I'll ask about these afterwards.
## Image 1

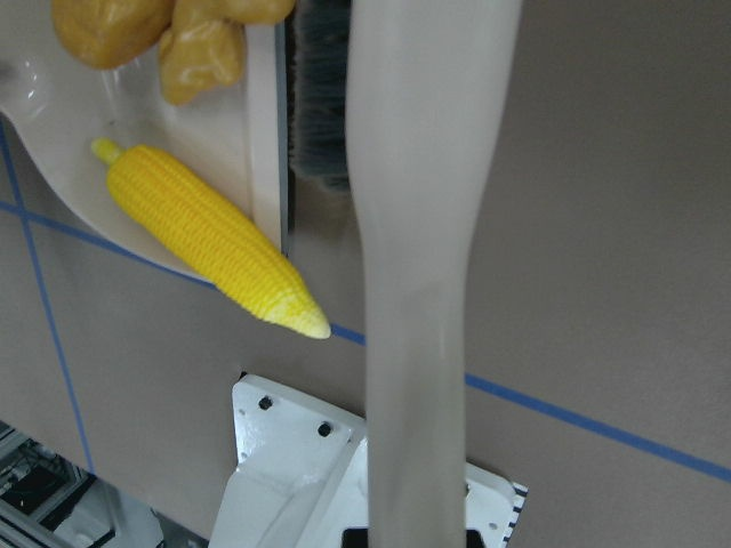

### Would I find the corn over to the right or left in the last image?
left

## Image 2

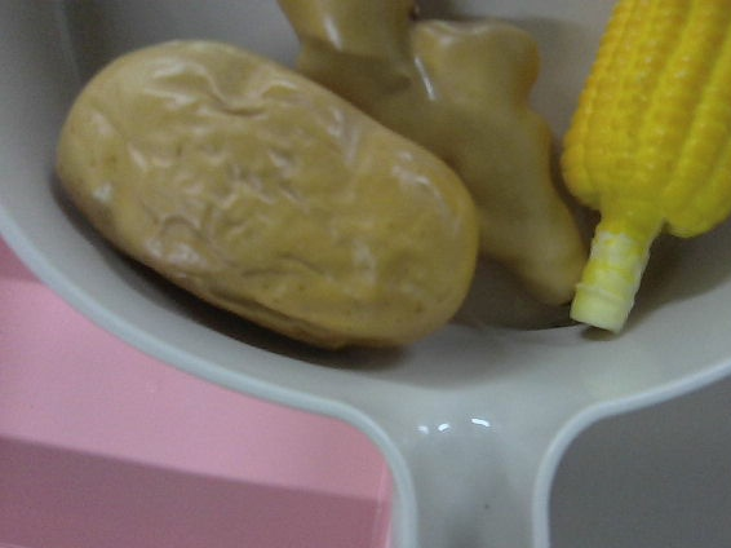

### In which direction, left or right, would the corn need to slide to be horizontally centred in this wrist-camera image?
left

